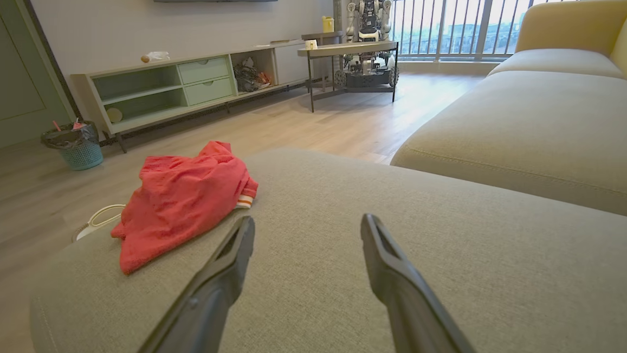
1. Estimate the extra distance from the camera to the spot at (66,231) compared with the garment at (183,200). A rough figure will do. Reply in plain English.
My estimate is 69cm.
2. Of the two, the bin at (72,142) and the spot at (128,14), which is closest to the camera? Reply in plain English.
Going with the bin at (72,142).
3. Find the distance between the spot at (590,261) and the camera. A rough figure will do. Reply in plain English.
23cm from the camera.
4. Where along the depth axis is the spot at (179,318), counting from the camera? A rough figure will do. Reply in plain English.
Roughly 6cm from the viewpoint.
5. I need the depth offset of the spot at (205,57) relative to the spot at (57,172), please. A rough figure will do. Reply in plain English.
45cm, approximately.
6. What's the distance from my viewpoint to the spot at (422,219)? A rough figure will do. Reply in plain English.
Roughly 30cm from the viewpoint.
7. what is distance between the spot at (128,14) and the garment at (183,200)
A rough figure will do. Reply in plain English.
Around 230cm.
